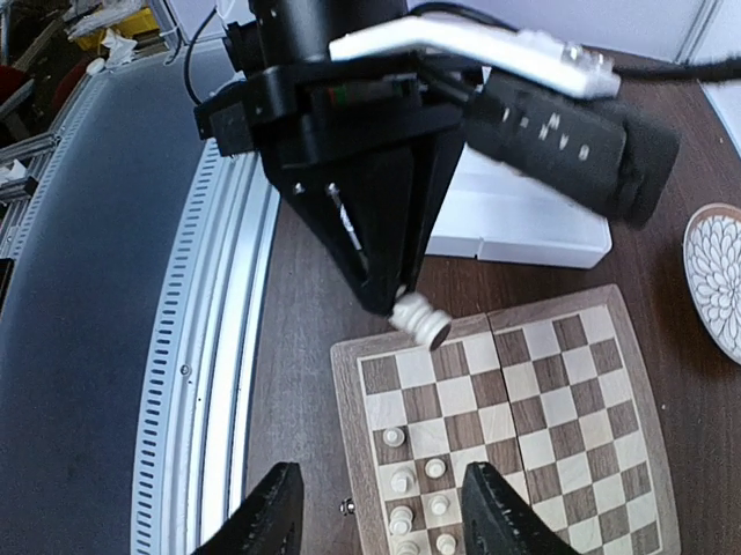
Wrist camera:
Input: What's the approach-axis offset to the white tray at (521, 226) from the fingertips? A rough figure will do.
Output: approximately 0.32 meters
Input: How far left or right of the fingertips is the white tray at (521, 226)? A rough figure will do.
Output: right 0.15 meters
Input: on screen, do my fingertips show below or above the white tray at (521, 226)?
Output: below
